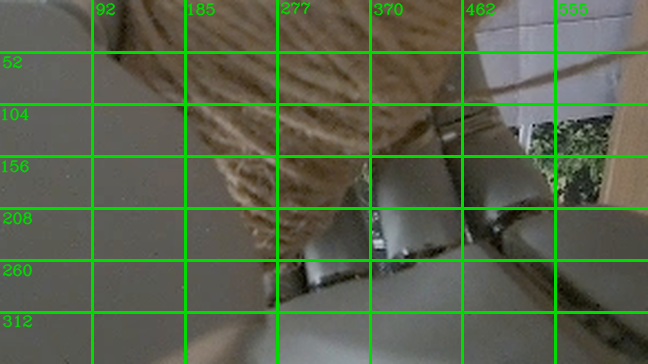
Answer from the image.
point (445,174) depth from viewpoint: 111 millimetres
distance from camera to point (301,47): 75 millimetres
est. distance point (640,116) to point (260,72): 560 millimetres
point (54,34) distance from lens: 58 millimetres
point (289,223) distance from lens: 92 millimetres
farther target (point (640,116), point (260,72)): Point (640,116)
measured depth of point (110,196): 53 millimetres
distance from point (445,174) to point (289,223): 38 millimetres
